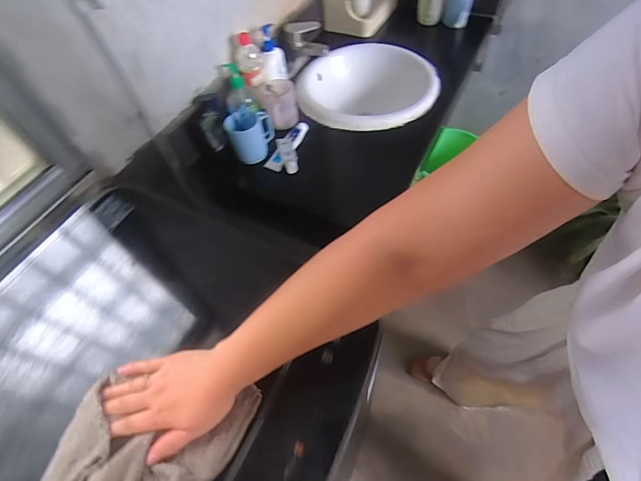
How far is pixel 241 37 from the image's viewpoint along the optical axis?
2.946ft

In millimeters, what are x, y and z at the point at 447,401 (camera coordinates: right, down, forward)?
(430, 543, 1221)

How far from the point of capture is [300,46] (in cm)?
110.5

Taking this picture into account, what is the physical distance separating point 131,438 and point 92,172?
1.843ft

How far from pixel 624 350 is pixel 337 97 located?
1072 millimetres

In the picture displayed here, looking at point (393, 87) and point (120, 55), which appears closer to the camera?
point (120, 55)

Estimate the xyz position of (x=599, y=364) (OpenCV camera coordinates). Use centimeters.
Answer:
(23.6, 10.5, 30.5)

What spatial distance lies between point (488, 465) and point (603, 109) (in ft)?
4.04

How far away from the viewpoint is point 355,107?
1.22m

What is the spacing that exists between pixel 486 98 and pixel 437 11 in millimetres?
393

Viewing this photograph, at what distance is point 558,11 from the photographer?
110.6 cm

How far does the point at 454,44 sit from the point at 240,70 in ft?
2.52

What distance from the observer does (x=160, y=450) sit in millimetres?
383

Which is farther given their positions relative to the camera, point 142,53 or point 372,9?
point 372,9

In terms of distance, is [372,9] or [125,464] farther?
[372,9]

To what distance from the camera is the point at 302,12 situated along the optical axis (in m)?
1.14

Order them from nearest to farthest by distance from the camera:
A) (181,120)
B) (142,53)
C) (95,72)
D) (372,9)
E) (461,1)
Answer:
(95,72) → (142,53) → (181,120) → (461,1) → (372,9)

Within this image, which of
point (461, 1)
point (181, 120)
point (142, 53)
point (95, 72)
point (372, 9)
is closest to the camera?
point (95, 72)

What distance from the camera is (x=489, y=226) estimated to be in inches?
10.40

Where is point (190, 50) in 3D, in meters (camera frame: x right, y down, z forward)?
(-0.307, -0.448, 0.852)

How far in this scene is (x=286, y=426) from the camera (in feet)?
2.42

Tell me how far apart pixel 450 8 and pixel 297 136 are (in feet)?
2.30

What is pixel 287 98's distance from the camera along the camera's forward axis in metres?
0.94
